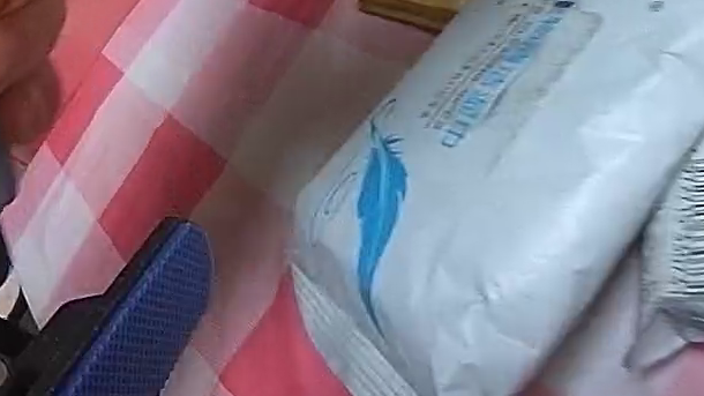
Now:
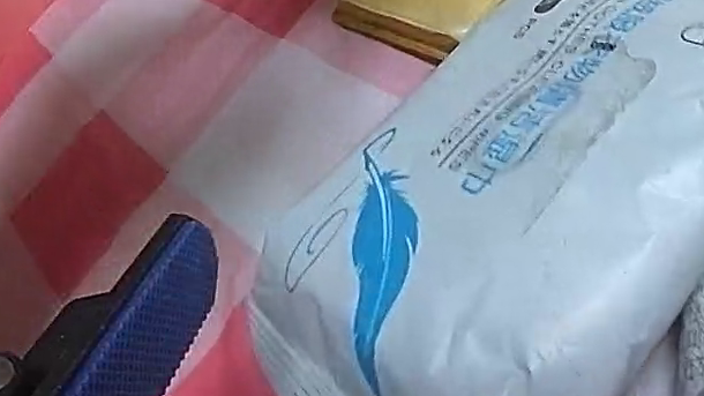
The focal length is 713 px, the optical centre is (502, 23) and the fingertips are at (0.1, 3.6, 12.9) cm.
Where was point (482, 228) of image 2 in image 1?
[454, 176]
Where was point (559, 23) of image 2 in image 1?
out of view
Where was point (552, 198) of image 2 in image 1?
[508, 145]
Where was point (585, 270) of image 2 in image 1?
[536, 207]
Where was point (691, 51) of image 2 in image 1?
[636, 0]
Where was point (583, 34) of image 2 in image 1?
out of view
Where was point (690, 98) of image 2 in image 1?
[630, 44]
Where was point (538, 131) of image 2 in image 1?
[502, 87]
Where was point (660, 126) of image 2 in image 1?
[603, 72]
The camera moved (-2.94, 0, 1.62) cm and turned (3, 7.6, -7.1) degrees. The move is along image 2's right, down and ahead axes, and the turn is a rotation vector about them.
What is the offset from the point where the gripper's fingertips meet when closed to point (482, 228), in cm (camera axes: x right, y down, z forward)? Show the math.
In image 1: (454, 176)
Lens distortion: small
With the camera's turn undone = (454, 176) rotated by (-3, -7.6, 7.1) degrees = (335, 206)
Shift in x = 335 - 482 = -147 px
Pixels from centre = 335 - 502 = -167 px
Depth = (focal length * move right - pixels from centre * move ahead) / shift = (713 * (-2.94) - (-167) * 1.62) / (-147) = (-2096.22 - (-270.54)) / (-147) = -1825.68 / (-147) = 12.4 cm
Right of the camera = (x - centre x) * depth / focal length = (482 - 502) * 12.4 / 713 = -0.3 cm
Down from the camera = (y - centre y) * depth / focal length = (228 - 23) * 12.4 / 713 = 3.6 cm
Offset = (right, down, depth) - fingertips = (-0.3, 3.6, 12.4) - (0.1, 3.6, 12.9) = (-0.4, 0.0, -0.5) cm
If I closed now, would that point be between the fingertips? yes
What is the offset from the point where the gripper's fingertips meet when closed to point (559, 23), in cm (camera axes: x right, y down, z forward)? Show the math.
In image 1: out of view, so can't triangulate
Depth ~ 16.5 cm
Right of the camera = (x - centre x) * depth / focal length = (559 - 502) * 16.5 / 713 = 1.3 cm
Down from the camera = (y - centre y) * depth / focal length = (23 - 23) * 16.5 / 713 = 0.0 cm
Offset = (right, down, depth) - fingertips = (1.3, 0.0, 16.5) - (0.1, 3.6, 12.9) = (1.2, -3.6, 3.6) cm
If I closed now, would that point be between the fingertips? no
